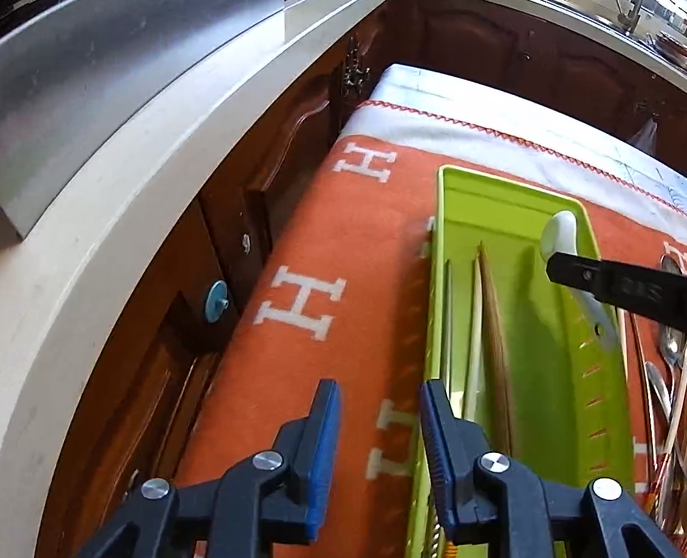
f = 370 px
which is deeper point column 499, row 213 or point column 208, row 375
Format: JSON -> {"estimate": "point column 208, row 375"}
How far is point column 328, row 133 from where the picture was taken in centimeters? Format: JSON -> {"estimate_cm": 52}
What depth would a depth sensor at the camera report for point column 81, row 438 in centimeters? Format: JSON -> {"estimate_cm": 15}
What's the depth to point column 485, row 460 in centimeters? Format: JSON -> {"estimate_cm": 7}
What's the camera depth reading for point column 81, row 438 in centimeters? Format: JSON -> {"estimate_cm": 15}
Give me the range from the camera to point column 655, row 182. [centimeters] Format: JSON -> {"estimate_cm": 37}
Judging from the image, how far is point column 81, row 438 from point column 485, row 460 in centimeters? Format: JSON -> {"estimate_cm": 20}
